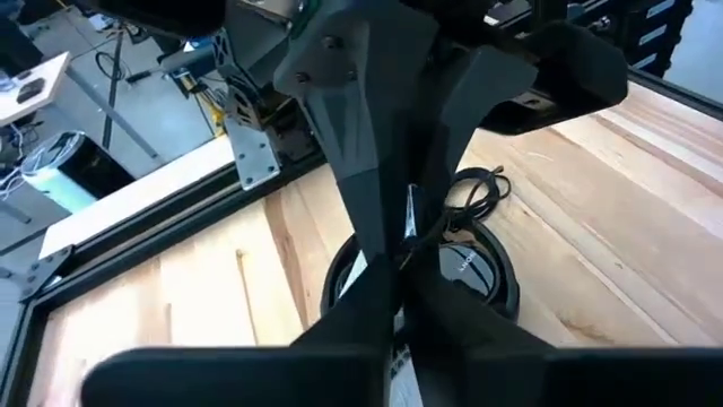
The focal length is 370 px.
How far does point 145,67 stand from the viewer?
3.683m

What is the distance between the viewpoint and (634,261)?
288mm

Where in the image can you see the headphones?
(475,266)

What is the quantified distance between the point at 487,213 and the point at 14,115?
2.281 m

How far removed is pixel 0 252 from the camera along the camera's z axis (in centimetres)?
242.1

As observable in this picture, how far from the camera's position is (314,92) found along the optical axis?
131 mm

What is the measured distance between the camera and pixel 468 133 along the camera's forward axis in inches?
4.80

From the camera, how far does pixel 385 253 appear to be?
0.363 feet

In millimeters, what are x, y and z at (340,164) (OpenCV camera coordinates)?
(-8, -14, 124)

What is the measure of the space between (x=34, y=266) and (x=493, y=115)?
58.3 cm

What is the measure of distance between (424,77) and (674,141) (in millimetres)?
354

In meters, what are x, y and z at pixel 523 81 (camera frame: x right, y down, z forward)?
(0.055, -0.043, 0.126)

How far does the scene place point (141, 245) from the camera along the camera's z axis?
1.465ft

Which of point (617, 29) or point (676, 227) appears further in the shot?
point (617, 29)

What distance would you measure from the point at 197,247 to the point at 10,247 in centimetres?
295.7

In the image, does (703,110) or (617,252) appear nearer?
(617,252)

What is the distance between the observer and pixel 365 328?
63mm
